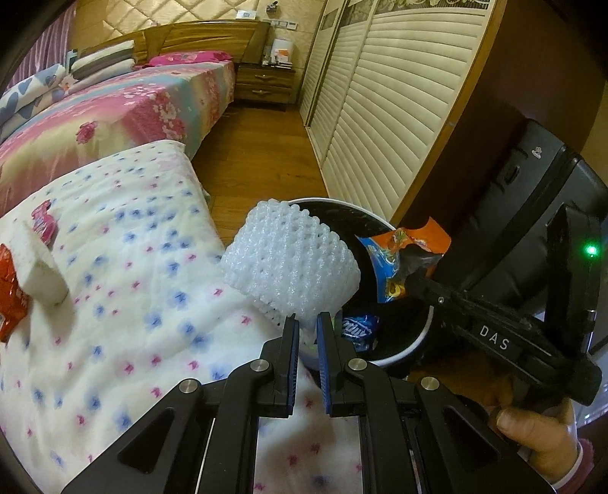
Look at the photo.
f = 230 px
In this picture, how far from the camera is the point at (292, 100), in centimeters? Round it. Approximately 204 cm
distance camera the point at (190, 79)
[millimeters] Approximately 683 mm
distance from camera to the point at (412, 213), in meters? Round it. Approximately 0.50 m
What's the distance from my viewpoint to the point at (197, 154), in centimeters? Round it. Approximately 112 cm
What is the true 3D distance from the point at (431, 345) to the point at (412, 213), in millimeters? Approximately 369 mm
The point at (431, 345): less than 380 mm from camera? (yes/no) No
